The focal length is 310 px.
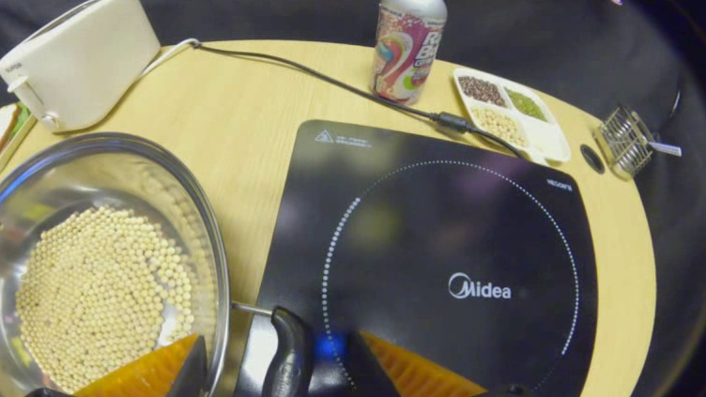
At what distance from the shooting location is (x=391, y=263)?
7.06 inches

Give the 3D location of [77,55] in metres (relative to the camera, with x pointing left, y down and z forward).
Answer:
(0.282, -0.201, 0.195)

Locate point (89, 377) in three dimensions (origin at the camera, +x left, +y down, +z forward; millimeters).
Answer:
(180, 149, 118)

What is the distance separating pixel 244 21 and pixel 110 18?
25.4 cm

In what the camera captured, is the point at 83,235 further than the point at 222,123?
No

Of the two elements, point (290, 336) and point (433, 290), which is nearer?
point (290, 336)

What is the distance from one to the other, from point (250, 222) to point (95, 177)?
0.455 feet

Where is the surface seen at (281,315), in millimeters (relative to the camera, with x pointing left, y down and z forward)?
(34, 67, 140)

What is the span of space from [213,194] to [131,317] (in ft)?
0.458

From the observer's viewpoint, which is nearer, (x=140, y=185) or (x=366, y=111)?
(x=140, y=185)

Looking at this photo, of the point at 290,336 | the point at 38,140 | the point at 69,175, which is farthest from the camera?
the point at 38,140

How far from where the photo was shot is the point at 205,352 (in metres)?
0.116

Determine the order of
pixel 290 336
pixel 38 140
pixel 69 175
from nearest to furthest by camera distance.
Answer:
pixel 290 336 → pixel 69 175 → pixel 38 140

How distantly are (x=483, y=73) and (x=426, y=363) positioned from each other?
452mm

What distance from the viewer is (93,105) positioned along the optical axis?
9.99 inches

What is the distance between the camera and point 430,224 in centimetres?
19.8

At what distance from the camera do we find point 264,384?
0.121 m

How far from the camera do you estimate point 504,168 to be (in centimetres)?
23.7

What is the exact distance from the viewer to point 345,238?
185 millimetres

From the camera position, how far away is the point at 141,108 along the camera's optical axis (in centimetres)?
30.6

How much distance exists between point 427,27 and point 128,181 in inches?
12.05

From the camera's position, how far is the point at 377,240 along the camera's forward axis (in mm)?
187

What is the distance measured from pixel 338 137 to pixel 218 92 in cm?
20.5
